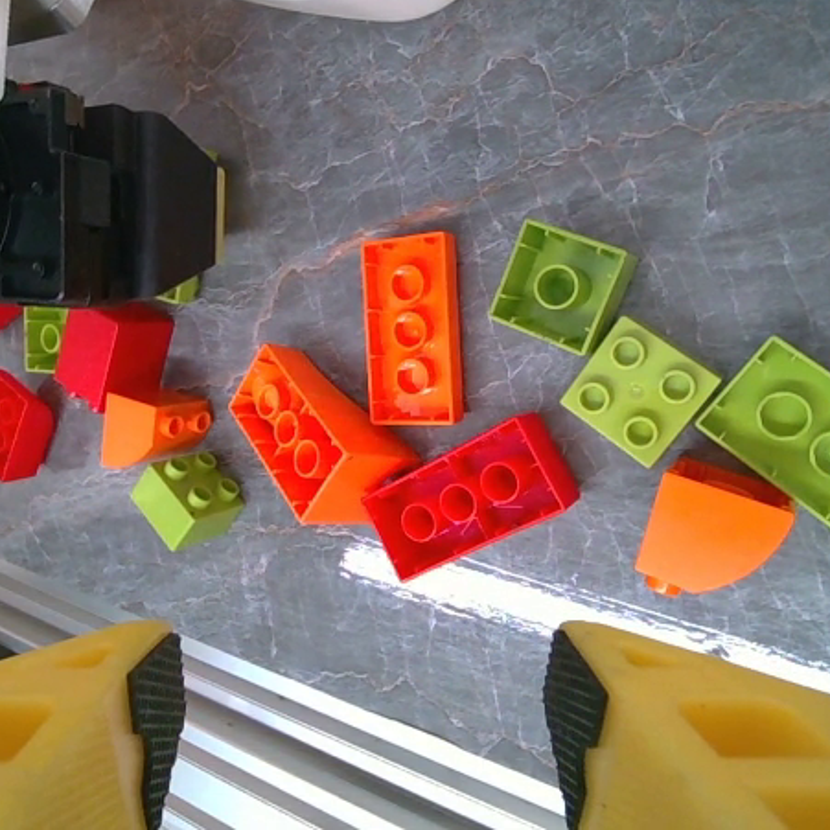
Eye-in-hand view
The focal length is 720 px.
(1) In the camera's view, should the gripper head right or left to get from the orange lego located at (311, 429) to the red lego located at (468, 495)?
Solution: Right
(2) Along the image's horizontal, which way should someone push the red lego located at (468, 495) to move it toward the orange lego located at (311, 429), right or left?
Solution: Left
